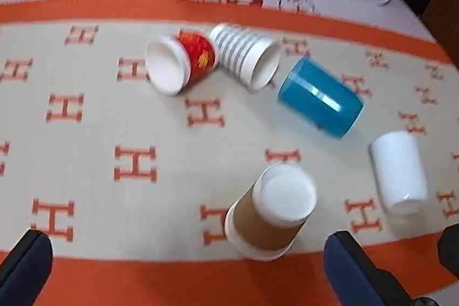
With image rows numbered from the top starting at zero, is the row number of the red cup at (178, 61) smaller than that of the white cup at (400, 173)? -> yes
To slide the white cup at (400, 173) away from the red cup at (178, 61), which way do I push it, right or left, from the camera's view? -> right
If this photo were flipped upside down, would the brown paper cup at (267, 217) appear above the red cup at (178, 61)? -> yes
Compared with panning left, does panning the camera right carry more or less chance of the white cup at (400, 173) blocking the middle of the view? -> more
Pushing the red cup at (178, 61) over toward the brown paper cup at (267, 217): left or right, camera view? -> right
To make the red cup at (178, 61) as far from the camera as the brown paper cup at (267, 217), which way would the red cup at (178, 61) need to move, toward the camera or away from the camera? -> toward the camera
